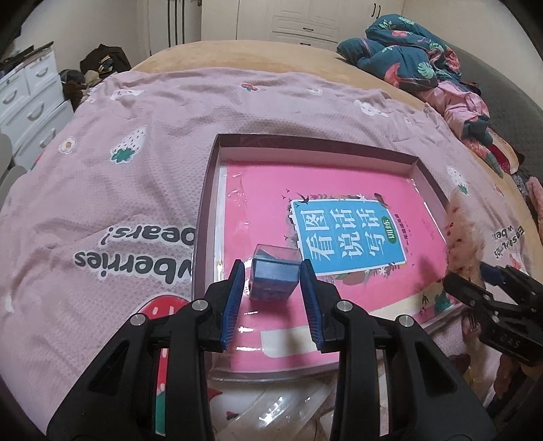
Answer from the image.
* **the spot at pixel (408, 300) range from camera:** 0.165 m
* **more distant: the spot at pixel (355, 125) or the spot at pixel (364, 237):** the spot at pixel (355, 125)
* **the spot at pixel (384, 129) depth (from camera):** 0.349 m
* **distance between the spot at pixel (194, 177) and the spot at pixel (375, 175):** 0.241 m
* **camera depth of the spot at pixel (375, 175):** 0.271 m
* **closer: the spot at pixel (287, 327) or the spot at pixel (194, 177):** the spot at pixel (287, 327)
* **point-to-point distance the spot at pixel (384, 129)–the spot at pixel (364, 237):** 0.276 m
